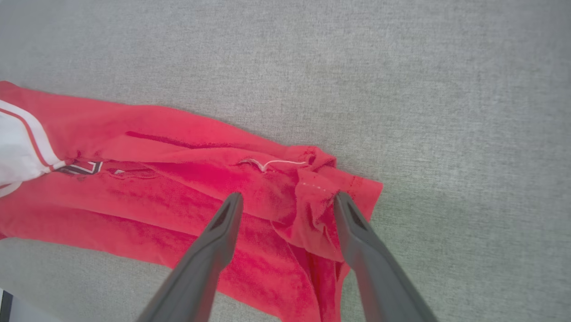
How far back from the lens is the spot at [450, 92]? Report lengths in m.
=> Roughly 0.148 metres.
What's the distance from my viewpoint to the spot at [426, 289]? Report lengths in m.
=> About 0.136 metres from the camera.
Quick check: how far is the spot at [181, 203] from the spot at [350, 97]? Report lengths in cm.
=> Best guess: 14.7 centimetres.
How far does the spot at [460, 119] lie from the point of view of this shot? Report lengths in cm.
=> Approximately 14.4 centimetres.
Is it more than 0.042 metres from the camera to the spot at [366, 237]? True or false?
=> True.
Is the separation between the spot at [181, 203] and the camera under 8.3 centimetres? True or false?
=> False.
